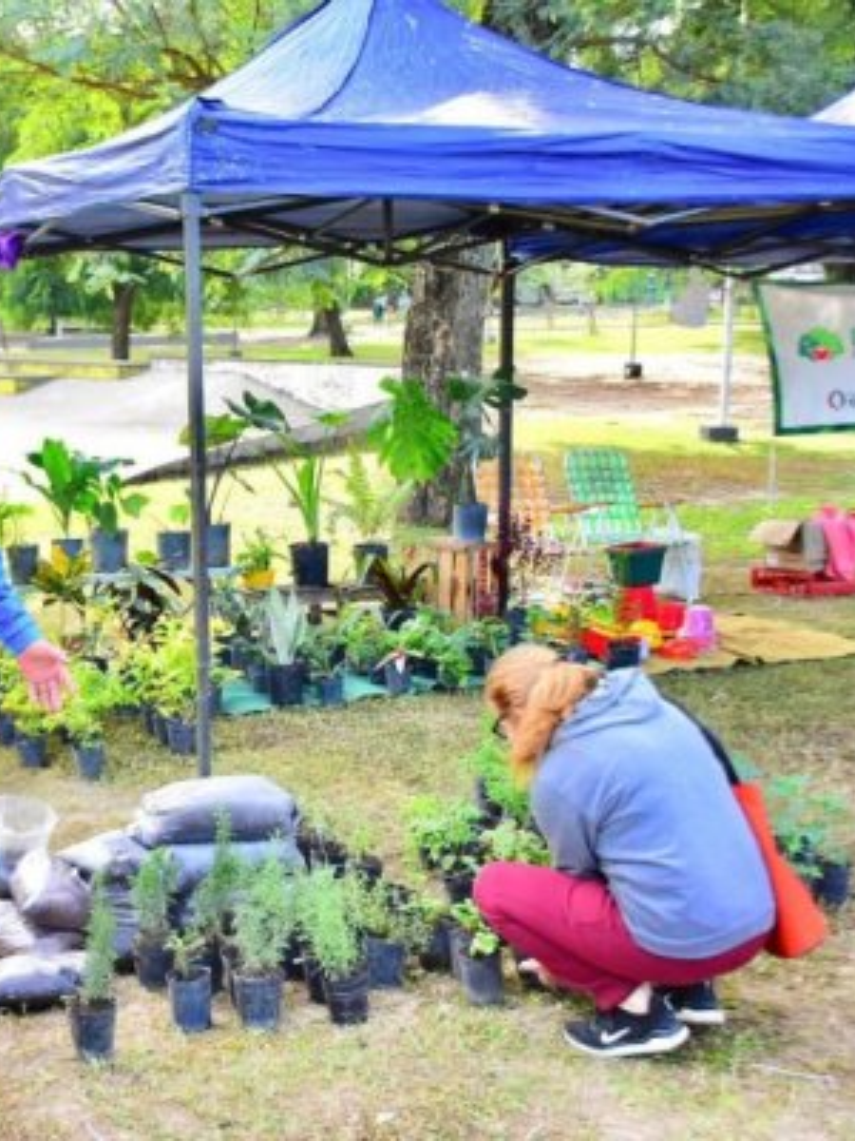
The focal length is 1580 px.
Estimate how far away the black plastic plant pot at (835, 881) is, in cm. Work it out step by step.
Edges: (832, 860), (832, 909)
Actual size ~ 15.0 cm
Apparent size = 909 - 860 = 49 px
Depth = focal length * actual size / apparent size = 1580 * 15.0 / 49 = 483.7 cm
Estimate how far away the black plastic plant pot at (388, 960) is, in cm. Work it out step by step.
Edges: (383, 938), (383, 990)
Actual size ~ 13.8 cm
Apparent size = 990 - 938 = 52 px
Depth = focal length * actual size / apparent size = 1580 * 13.8 / 52 = 419.3 cm
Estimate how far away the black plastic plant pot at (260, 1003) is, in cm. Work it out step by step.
Edges: (257, 975), (257, 1030)
Actual size ~ 13.9 cm
Apparent size = 1030 - 975 = 55 px
Depth = focal length * actual size / apparent size = 1580 * 13.9 / 55 = 399.3 cm
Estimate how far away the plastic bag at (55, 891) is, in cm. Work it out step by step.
Edges: (47, 850), (47, 931)
Actual size ~ 22.5 cm
Apparent size = 931 - 850 = 81 px
Depth = focal length * actual size / apparent size = 1580 * 22.5 / 81 = 438.9 cm
